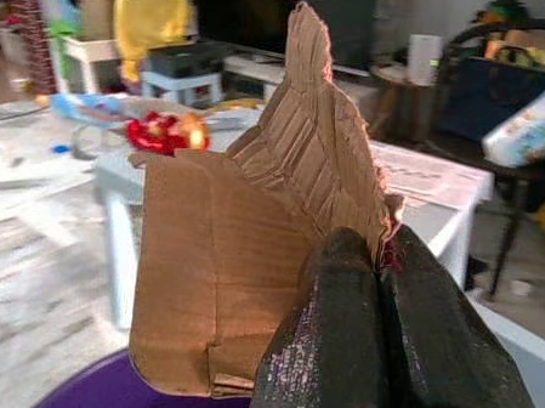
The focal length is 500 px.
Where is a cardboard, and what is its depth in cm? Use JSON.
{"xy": [237, 216], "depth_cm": 15.3}
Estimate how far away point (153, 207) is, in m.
0.153
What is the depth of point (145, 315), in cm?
13.5
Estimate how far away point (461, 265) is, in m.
1.123
